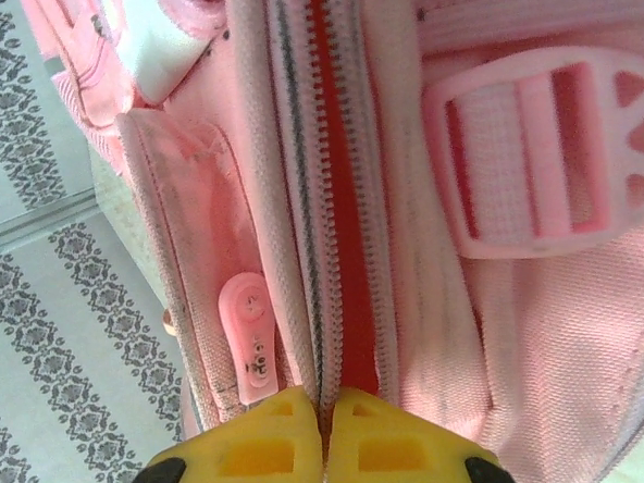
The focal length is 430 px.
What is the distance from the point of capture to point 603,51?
0.072 m

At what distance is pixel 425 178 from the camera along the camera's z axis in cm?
8.7

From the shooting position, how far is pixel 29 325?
741 millimetres

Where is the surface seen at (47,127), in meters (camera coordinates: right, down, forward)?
(-0.382, -0.158, 0.588)

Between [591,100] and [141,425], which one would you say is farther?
[141,425]

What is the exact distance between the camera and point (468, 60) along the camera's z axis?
8.0 centimetres

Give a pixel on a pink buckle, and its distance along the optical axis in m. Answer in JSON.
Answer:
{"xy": [535, 147], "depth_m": 0.080}

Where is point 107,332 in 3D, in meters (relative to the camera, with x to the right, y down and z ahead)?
(-0.401, 0.169, 0.786)

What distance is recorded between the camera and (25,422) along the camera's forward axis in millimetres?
697

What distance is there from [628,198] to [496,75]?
0.109 feet

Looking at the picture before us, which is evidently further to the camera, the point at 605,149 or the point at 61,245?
the point at 61,245

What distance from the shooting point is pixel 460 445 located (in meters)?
0.067

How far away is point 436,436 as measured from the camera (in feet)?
0.227

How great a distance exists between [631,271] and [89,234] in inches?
35.45

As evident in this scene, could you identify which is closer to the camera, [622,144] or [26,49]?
[622,144]

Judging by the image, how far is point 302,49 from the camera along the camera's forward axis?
0.068 metres

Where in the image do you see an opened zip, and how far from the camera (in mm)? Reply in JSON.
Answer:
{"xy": [334, 201], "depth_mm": 79}

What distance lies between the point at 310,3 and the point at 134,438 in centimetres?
85.6

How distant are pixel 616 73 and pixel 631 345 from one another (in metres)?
0.056
